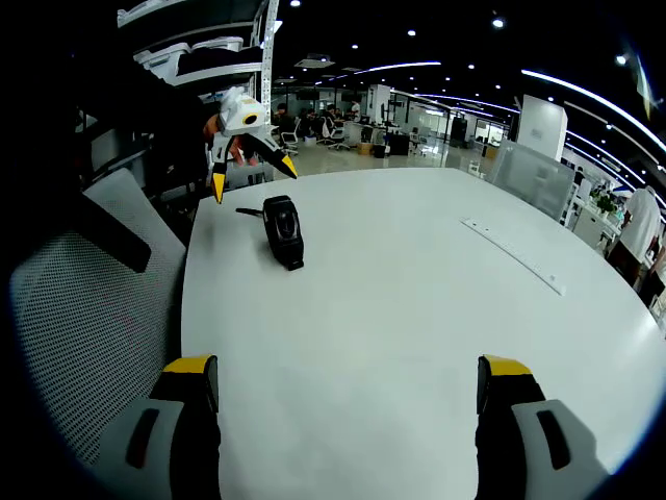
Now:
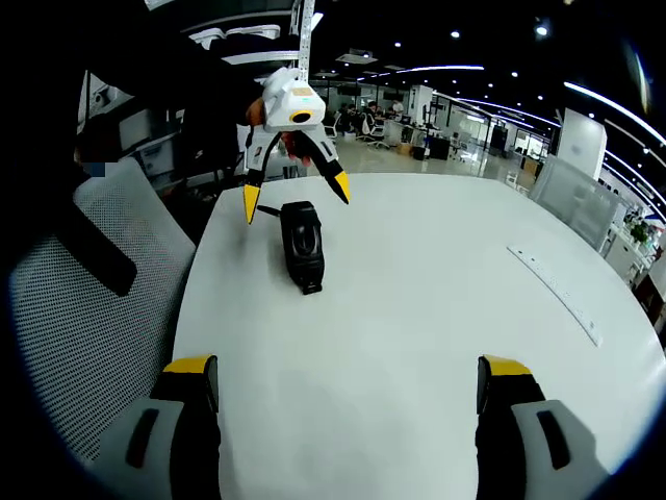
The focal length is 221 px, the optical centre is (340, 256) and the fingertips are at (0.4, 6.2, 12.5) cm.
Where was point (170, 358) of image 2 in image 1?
[173, 356]
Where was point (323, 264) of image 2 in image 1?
[302, 245]
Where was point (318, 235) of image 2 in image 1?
[297, 221]
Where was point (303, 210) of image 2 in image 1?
[281, 202]
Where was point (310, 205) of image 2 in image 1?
[287, 198]
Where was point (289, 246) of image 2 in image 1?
[274, 231]
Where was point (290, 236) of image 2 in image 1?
[274, 222]
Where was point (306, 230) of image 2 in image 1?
[287, 216]
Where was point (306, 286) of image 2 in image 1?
[290, 263]
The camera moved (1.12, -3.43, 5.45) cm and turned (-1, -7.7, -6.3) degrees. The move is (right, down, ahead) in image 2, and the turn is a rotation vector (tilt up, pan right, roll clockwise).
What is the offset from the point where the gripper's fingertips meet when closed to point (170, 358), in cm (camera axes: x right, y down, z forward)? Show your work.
Same point in image 1: (173, 356)
Lens distortion: too large to triangulate
Depth by eye: about 18.8 cm
Right of the camera: about -20.9 cm
Down from the camera: about 12.6 cm
Offset = (right, down, depth) - fingertips = (-20.9, 12.6, 18.8) - (0.4, 6.2, 12.5) = (-21.3, 6.4, 6.3) cm
Is that point where the fingertips would close? no
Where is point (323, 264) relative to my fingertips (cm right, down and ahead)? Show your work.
Same point in image 1: (302, 245)
Lens distortion: small
Corrected for the turn = (302, 245) rotated by (1, 7.7, 6.3) degrees = (334, 239)
Disparity in y = 239 - 264 = -25 px
Pixels from centre = 239 - 256 = -17 px
Depth = (focal length * move down - pixels from centre * move ahead) / disparity = (221 * (-3.43) - (-17) * 5.45) / (-25) = (-758.03 - (-92.65)) / (-25) = -665.38 / (-25) = 26.6 cm
Right of the camera = (x - centre x) * depth / focal length = (323 - 340) * 26.6 / 221 = -2.0 cm
Down from the camera = (y - centre y) * depth / focal length = (264 - 256) * 26.6 / 221 = 1.0 cm
Offset = (right, down, depth) - fingertips = (-2.0, 1.0, 26.6) - (0.4, 6.2, 12.5) = (-2.4, -5.2, 14.1) cm
Is that point where the fingertips would close? no
